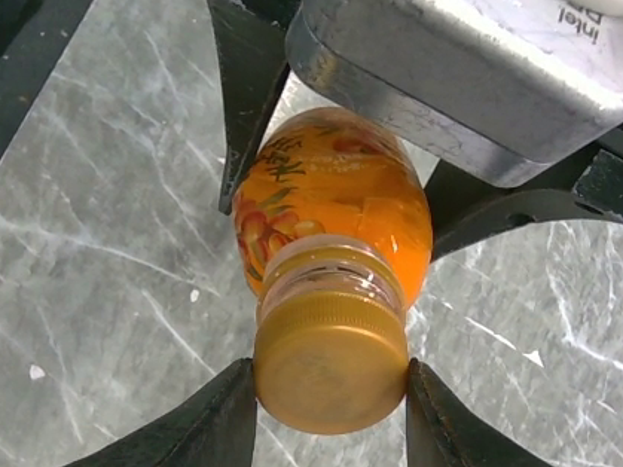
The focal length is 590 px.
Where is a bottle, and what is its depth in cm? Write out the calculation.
Pixel: (330, 205)
Opposite edges: (249, 281), (429, 258)
Size in the image = sqrt((429 - 249)^2 + (281 - 258)^2) = 181 px
Actual size: about 5.5 cm
Distance = focal length * actual size / size in the image = 590 * 5.5 / 181 = 17.9 cm
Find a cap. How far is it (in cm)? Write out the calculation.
Pixel: (330, 351)
Opposite edges: (254, 362), (408, 362)
Size in the image = 408 - 254 = 154 px
Actual size: about 3.6 cm
Distance = focal length * actual size / size in the image = 590 * 3.6 / 154 = 13.8 cm
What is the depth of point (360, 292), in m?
0.143
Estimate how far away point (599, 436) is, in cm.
56.4
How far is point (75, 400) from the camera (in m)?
0.372
